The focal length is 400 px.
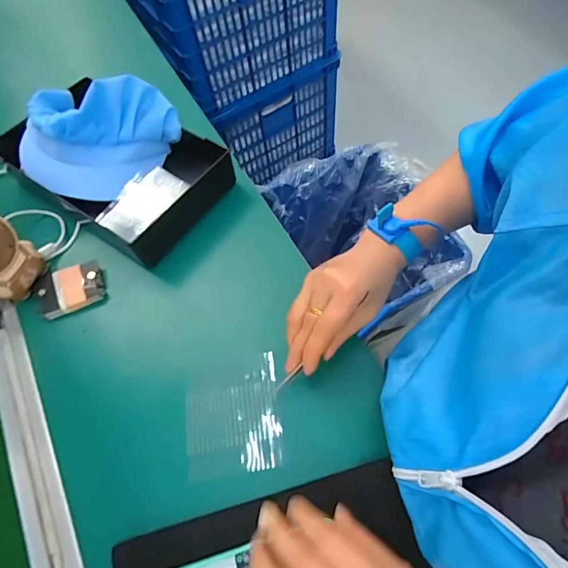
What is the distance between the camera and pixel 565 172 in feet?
0.76

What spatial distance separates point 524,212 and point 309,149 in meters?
1.34

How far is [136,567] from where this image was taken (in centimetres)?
35.1

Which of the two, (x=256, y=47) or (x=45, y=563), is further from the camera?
(x=256, y=47)

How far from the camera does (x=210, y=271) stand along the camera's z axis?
50.0 centimetres

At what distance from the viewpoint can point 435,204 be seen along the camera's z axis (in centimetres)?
40.1

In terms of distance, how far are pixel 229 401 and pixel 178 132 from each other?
13.22 inches

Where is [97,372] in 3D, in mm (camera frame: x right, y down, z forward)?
(-194, 92, 438)

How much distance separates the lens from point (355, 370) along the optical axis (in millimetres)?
407

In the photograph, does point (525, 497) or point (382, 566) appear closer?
point (525, 497)

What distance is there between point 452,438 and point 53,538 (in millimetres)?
353

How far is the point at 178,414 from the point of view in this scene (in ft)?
1.35

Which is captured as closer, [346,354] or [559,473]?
[559,473]

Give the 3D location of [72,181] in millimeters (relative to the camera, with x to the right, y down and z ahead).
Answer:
(-256, -127, 502)

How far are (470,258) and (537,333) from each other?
1.371 feet

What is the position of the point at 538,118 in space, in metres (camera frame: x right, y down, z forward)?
(0.210, -0.137, 0.310)

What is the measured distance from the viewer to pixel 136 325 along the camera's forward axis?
1.498 ft

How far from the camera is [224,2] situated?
0.93 meters

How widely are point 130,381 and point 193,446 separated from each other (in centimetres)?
9.6

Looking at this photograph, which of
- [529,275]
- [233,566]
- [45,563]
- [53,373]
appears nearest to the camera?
[529,275]

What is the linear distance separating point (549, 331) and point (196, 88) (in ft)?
3.57

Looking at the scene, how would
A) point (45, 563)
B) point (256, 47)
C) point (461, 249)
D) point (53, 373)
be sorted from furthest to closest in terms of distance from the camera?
point (256, 47) > point (461, 249) > point (53, 373) > point (45, 563)

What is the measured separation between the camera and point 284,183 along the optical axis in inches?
29.56
